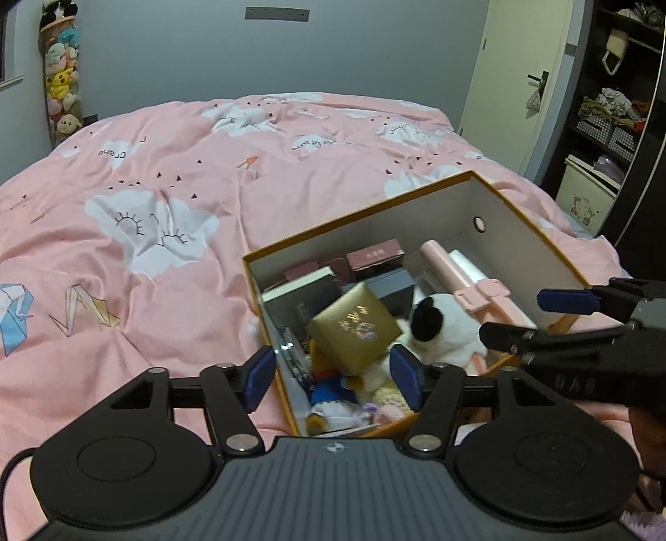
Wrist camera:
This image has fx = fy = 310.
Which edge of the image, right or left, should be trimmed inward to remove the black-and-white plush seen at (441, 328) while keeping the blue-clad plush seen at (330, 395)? Right
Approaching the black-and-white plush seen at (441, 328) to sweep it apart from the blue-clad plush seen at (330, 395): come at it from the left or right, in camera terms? Left
